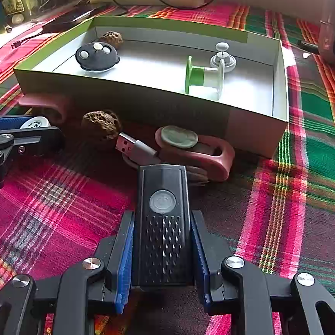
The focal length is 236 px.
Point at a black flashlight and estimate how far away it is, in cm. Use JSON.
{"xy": [162, 224], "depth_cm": 10.6}
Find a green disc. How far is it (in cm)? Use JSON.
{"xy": [178, 137], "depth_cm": 13.9}
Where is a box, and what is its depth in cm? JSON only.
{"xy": [253, 128], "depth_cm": 14.0}
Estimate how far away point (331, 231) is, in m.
0.12
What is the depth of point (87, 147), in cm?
16.8
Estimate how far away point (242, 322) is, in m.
0.05
